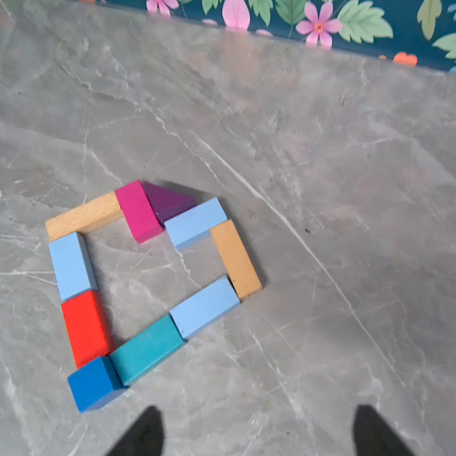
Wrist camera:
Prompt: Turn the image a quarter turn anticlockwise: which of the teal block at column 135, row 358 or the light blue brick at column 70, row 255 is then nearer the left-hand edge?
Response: the light blue brick

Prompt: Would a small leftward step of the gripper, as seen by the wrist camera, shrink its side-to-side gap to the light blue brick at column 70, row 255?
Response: yes

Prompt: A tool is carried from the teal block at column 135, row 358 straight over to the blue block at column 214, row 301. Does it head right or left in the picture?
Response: right

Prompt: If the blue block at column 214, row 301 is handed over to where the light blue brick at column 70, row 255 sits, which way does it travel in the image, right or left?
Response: left

